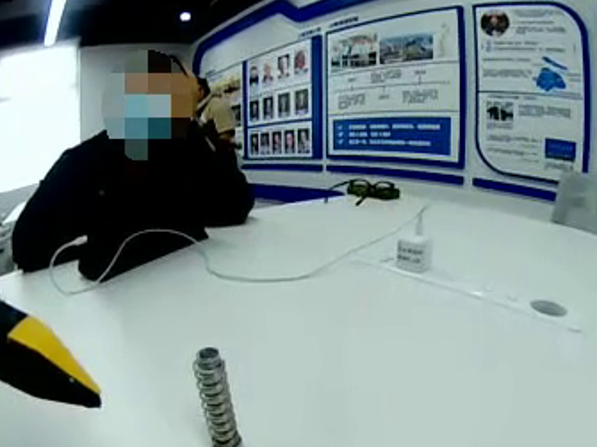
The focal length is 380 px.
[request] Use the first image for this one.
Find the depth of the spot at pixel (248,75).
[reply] 3.68 m
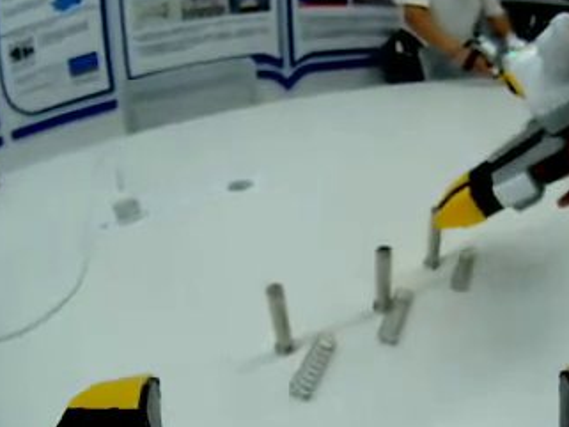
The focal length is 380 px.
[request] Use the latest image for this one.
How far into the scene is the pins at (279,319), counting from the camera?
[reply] 0.25 m
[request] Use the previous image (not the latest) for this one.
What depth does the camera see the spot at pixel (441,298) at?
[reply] 0.35 m
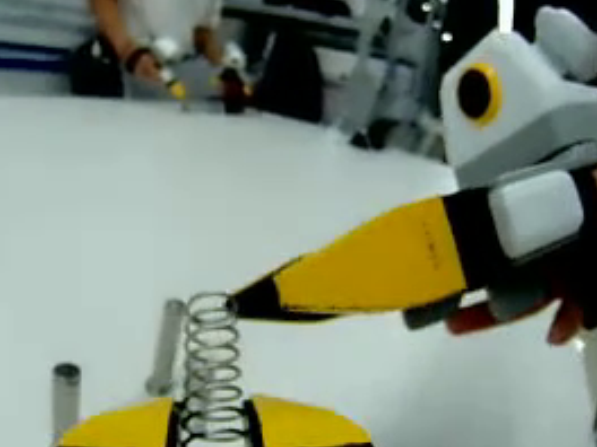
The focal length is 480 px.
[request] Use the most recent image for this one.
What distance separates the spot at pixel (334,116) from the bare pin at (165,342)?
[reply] 2.30 m
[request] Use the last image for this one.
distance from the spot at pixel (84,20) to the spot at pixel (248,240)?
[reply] 2.41 m
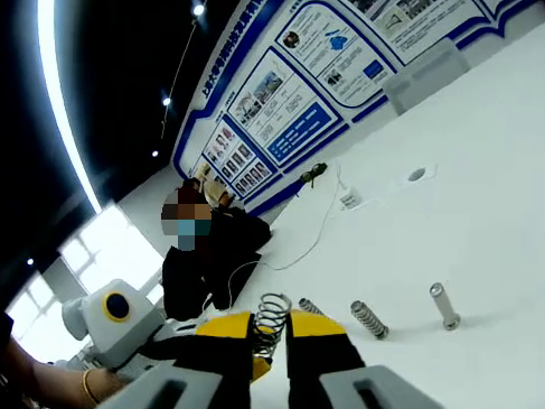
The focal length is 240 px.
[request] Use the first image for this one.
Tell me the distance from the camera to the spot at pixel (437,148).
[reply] 2.25 m
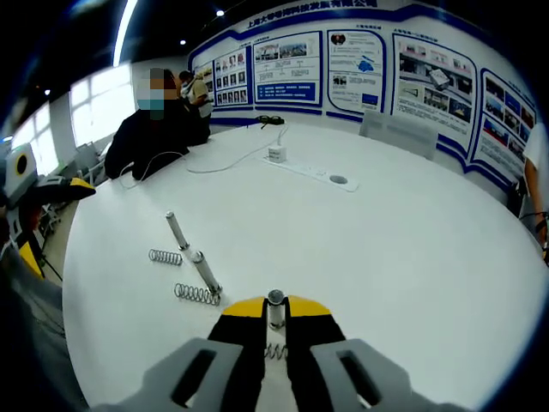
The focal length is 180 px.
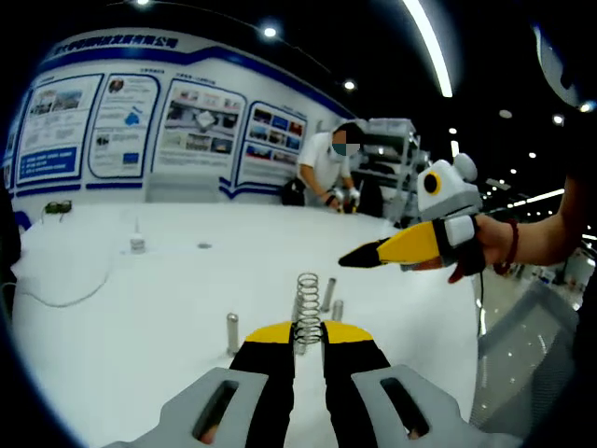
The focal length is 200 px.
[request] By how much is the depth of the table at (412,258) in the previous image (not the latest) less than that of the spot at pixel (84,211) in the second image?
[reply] 0.35 m
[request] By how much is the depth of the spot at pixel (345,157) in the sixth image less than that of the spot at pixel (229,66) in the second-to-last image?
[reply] 0.77 m
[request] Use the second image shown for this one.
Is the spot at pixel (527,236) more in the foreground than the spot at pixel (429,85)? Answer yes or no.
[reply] yes
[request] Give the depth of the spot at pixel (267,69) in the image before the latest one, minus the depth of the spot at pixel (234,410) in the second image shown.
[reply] 1.80 m
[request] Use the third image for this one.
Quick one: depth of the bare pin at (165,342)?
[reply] 0.24 m
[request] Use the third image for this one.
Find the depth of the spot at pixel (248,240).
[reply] 0.51 m
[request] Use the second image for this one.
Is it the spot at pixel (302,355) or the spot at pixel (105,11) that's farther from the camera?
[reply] the spot at pixel (105,11)
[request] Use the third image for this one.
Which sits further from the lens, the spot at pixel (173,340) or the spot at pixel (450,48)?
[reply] the spot at pixel (450,48)
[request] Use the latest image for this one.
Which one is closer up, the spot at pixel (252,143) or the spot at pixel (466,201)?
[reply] the spot at pixel (466,201)
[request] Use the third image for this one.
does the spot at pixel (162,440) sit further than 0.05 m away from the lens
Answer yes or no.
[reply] yes
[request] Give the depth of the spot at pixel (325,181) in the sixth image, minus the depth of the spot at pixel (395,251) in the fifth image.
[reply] 1.42 m
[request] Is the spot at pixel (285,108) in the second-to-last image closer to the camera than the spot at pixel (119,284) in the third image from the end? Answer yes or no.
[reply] no
